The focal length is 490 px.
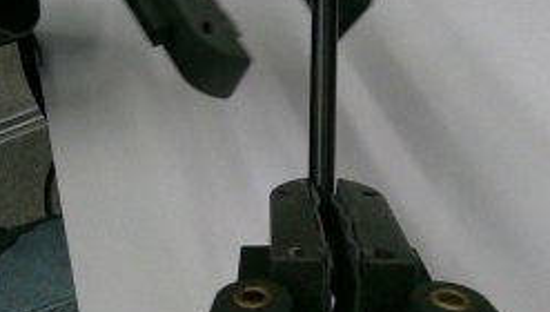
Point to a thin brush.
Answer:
(321,59)

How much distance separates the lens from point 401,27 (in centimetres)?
27.7

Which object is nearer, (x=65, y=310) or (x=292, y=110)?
(x=292, y=110)

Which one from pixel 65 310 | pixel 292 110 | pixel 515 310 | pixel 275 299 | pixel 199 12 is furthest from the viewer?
pixel 65 310

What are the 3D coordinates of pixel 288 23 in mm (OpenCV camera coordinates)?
(8, -79, 294)

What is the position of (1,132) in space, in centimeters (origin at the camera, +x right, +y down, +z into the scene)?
(-69.4, -5.9, 122.3)

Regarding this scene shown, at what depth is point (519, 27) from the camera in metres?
0.262

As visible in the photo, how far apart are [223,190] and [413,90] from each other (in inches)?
4.30

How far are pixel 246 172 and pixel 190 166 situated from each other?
0.030 meters

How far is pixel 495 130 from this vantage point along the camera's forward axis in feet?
0.749

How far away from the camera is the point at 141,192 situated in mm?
244

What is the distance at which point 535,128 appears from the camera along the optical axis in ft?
0.740

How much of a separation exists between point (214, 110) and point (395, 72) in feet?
0.323

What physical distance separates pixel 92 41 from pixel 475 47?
0.761 ft

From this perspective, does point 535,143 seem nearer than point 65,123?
Yes

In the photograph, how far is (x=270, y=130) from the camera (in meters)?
0.252

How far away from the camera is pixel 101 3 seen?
339 mm

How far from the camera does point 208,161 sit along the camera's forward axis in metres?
0.248
